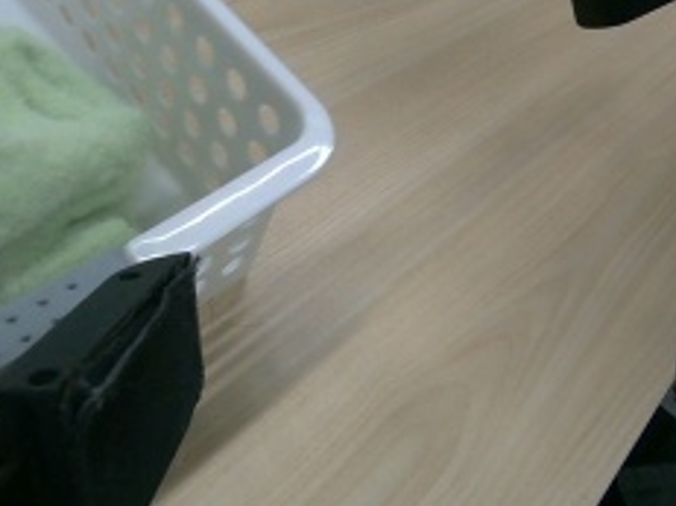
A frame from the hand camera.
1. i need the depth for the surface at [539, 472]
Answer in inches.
It's about 9 in away.
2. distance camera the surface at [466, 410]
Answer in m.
The surface at [466, 410] sits about 0.23 m away.
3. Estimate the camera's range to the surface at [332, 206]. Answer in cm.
That's 26 cm.
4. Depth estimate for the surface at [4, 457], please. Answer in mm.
Roughly 66 mm from the viewpoint.
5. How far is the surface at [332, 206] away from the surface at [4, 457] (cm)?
Estimated: 20 cm.
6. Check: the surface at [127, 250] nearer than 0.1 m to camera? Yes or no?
no
